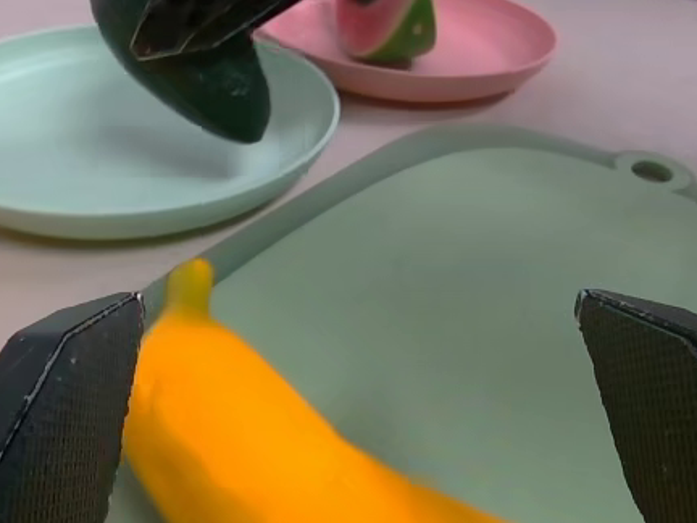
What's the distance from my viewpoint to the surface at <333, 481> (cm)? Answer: 13.4 centimeters
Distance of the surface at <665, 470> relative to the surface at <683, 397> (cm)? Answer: 1.1 centimeters
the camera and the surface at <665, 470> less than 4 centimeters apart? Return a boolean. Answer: false
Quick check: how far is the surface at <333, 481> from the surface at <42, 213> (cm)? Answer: 13.8 centimeters
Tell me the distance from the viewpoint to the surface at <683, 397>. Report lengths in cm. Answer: 7.6 centimeters
